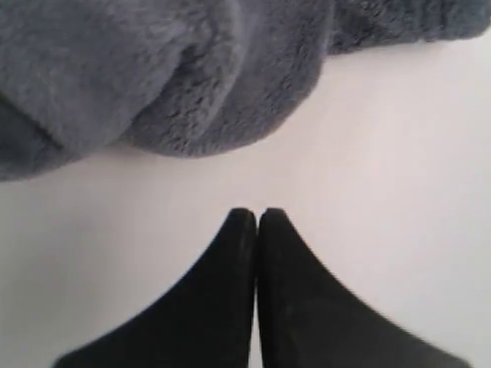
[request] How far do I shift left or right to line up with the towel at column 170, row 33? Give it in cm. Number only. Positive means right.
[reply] -2.0
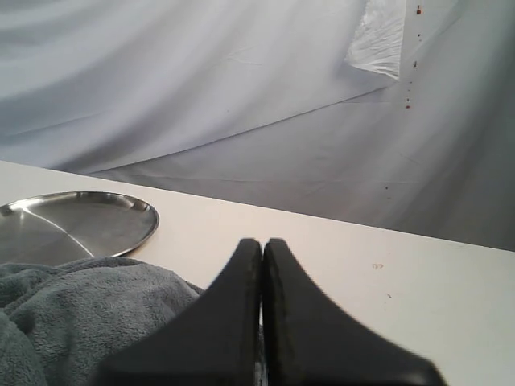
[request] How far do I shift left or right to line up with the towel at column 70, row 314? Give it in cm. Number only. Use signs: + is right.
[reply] -13.6
